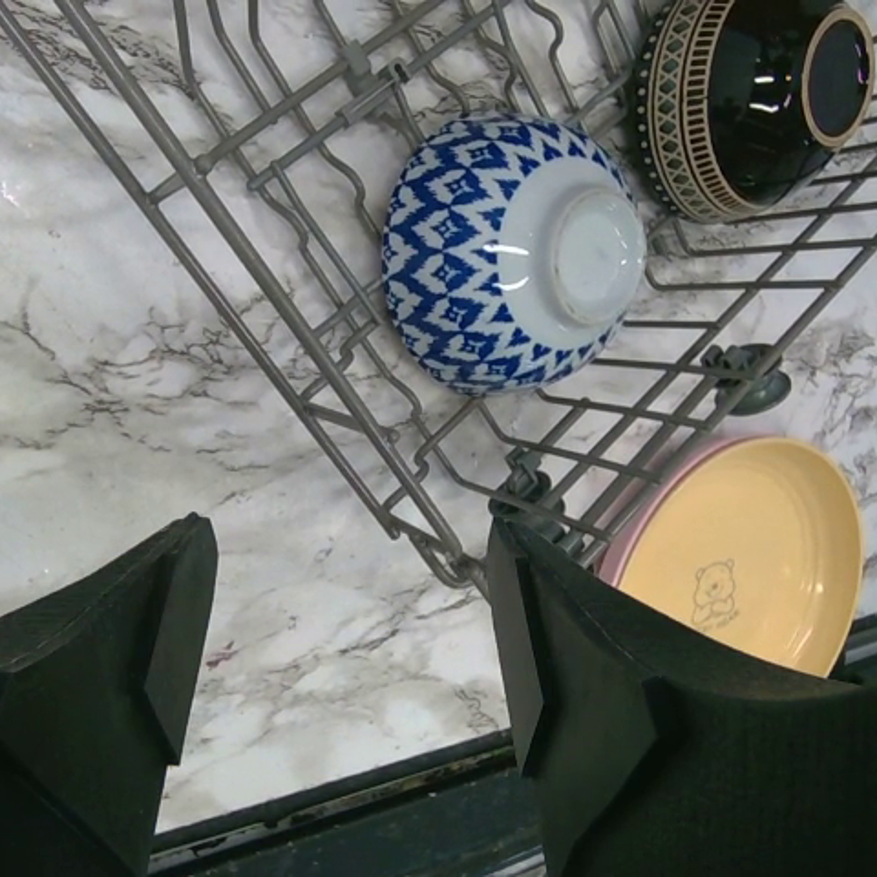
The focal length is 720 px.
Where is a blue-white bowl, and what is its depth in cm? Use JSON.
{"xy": [512, 229], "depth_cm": 24.8}
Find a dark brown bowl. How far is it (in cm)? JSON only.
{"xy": [751, 90], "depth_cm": 29.0}
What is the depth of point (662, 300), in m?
0.372
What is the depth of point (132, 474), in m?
0.264
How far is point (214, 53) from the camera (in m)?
0.248
